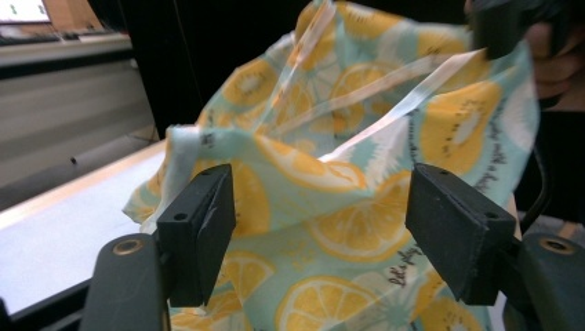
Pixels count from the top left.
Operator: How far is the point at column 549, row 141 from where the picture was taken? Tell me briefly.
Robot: The distance between the lens and the point at column 549, row 141 is 107.8 cm.
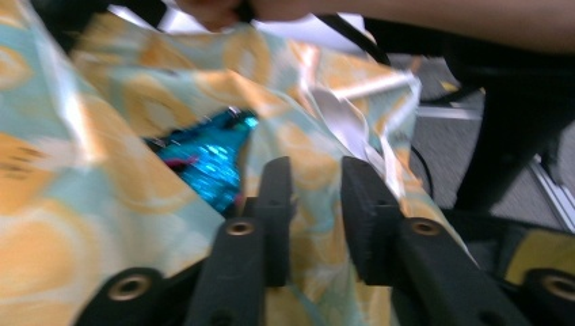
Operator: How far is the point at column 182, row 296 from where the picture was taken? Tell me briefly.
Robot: The distance between the lens and the point at column 182, row 296 is 6.1 cm.
